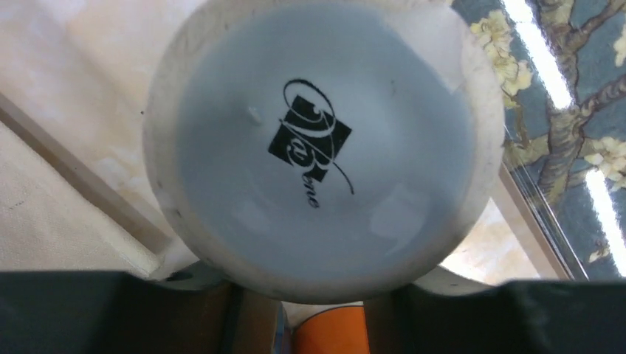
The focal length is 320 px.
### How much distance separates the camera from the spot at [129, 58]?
14.0 cm

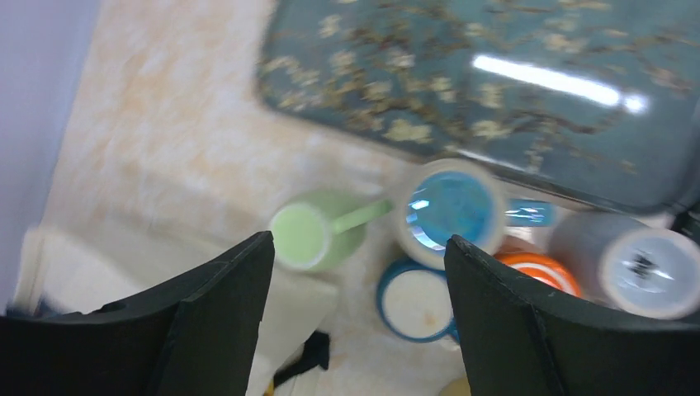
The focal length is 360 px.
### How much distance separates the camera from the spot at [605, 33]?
33.4 cm

